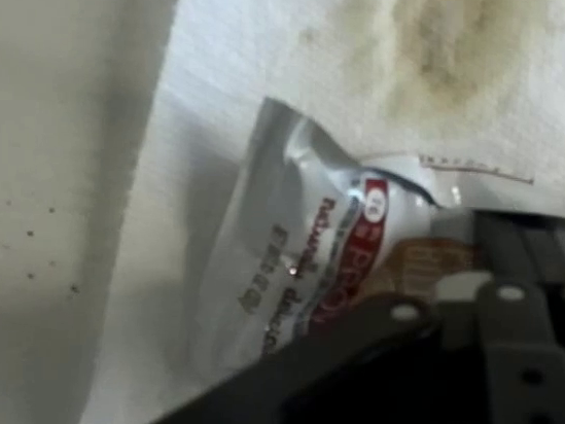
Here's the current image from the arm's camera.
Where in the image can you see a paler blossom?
Not in this picture
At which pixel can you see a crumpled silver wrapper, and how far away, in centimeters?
column 343, row 252, 15.9 centimetres
